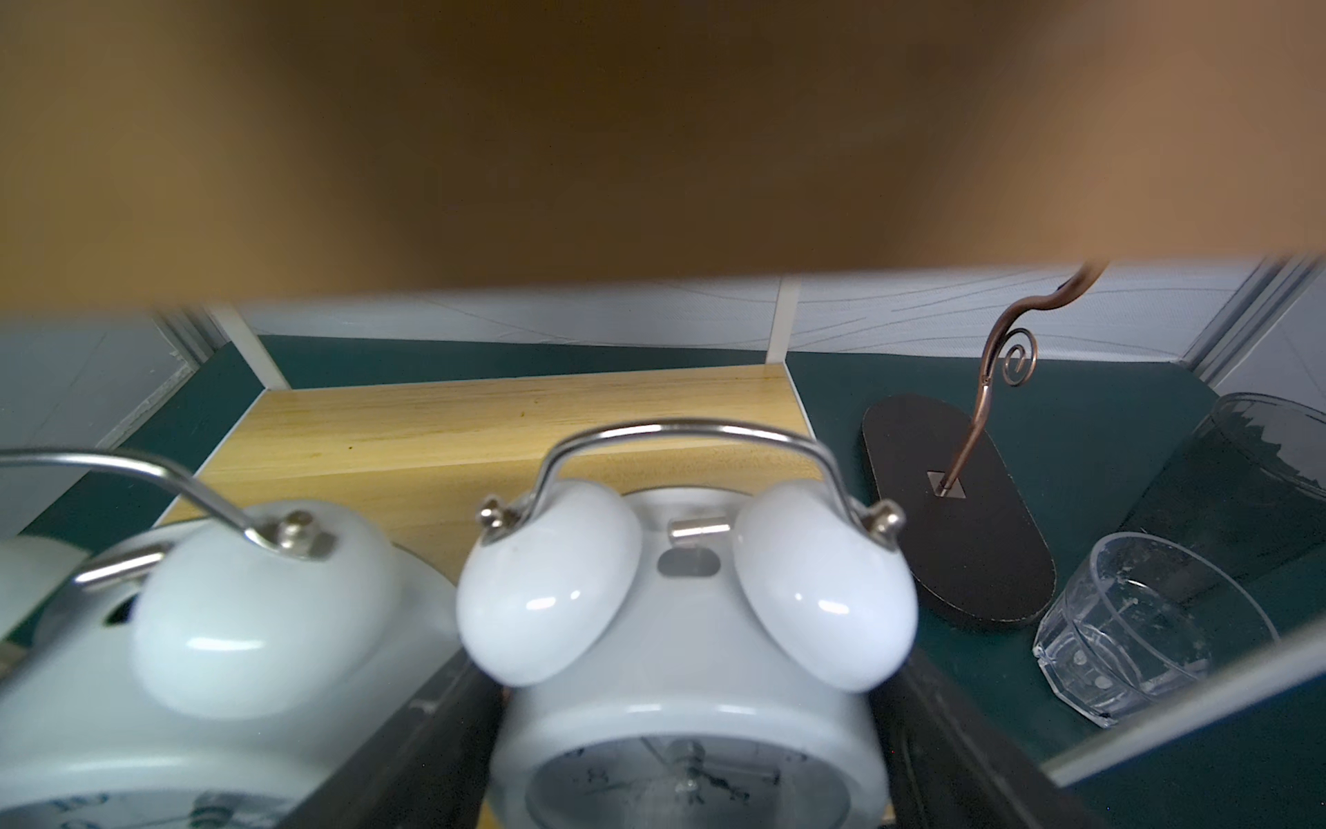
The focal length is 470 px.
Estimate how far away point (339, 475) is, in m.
0.226
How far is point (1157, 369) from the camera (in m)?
0.576
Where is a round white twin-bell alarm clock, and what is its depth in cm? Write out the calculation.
Pixel: (693, 626)
Edge pixels: (459, 624), (916, 624)
Size in pixels = 916 − 459 = 457 px
Physical size ≈ 7.4 cm
Distance from the camera = focal length × physical size ÷ size in pixels = 470 × 7.4 ÷ 457 = 7.6 cm
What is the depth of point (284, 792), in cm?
7.6
